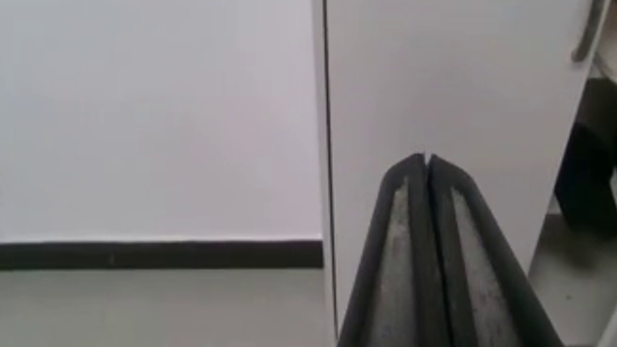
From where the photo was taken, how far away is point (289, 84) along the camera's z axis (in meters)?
1.021

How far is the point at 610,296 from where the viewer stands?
1035 millimetres

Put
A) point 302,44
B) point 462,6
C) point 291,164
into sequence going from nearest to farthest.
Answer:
1. point 462,6
2. point 302,44
3. point 291,164

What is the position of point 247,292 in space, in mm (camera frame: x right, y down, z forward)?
(-120, 240, 1262)

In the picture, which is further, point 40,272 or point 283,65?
point 40,272

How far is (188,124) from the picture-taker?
1.083m

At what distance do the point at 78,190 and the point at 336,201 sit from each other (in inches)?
25.04

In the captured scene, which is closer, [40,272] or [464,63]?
[464,63]

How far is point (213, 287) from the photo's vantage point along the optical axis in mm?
1273

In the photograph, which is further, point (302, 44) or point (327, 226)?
point (302, 44)

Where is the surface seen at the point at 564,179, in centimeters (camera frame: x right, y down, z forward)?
(37.7, 0.8, 88.7)

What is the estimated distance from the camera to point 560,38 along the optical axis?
60.0cm

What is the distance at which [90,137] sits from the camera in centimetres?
111.0

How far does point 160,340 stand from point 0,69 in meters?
0.543

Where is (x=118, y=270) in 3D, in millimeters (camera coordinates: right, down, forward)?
(-385, 199, 1315)

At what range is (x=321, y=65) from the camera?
23.32 inches

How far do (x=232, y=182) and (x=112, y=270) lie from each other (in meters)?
0.350

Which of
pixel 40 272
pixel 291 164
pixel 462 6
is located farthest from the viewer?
pixel 40 272

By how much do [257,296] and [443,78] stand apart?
2.455ft

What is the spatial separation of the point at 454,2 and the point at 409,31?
0.164 ft

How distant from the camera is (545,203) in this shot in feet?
2.474

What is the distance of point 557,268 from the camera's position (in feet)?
3.554
